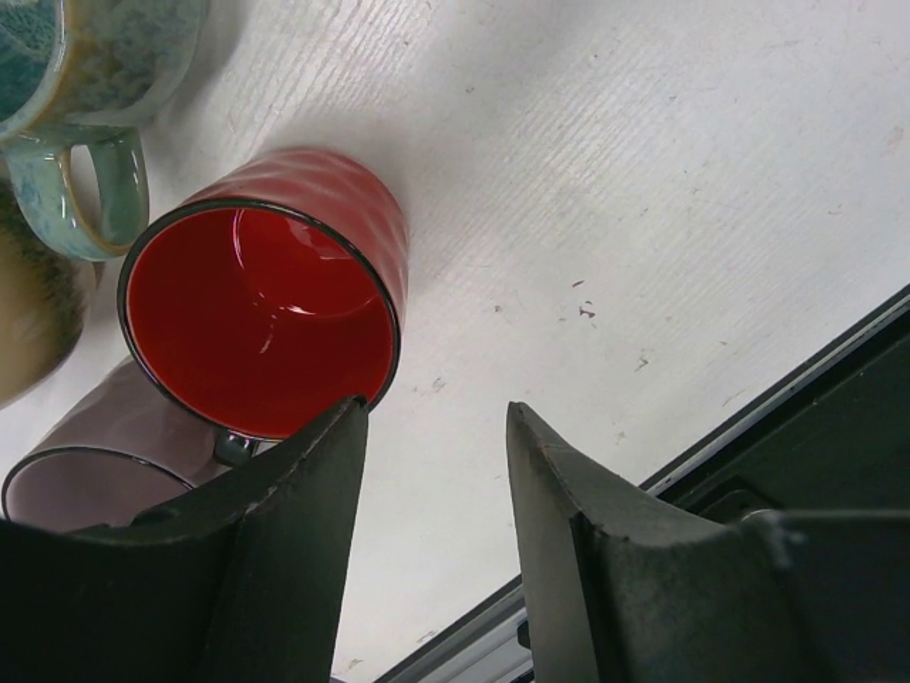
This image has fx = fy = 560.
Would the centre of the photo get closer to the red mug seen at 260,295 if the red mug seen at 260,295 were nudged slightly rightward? yes
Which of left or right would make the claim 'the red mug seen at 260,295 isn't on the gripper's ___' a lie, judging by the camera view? left
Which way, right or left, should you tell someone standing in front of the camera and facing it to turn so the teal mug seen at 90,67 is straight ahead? right
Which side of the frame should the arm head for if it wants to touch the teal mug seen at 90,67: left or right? left
